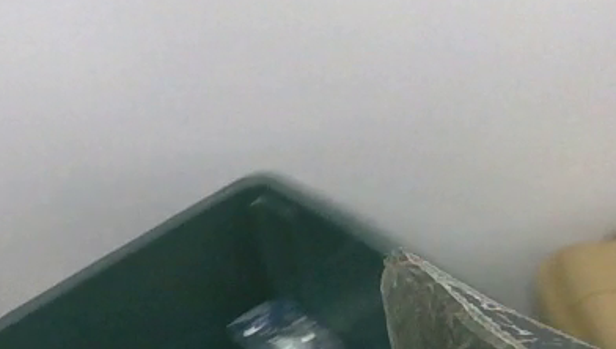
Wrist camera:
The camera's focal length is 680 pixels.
* **the bin seen at (128, 319) observed depth (metres):** 0.443
* **measured distance pixel (205, 337) to the bin seen at (128, 319) (metres):** 0.065
* **measured depth of pixel (429, 5) (metres):** 0.464
* **measured depth of pixel (261, 291) (metres):** 0.504
* **range to pixel (164, 93) (metres):** 0.487
* **est. distance pixel (110, 194) to pixel (164, 93) (metres):** 0.103
* **pixel (88, 77) camera range (metres):** 0.476
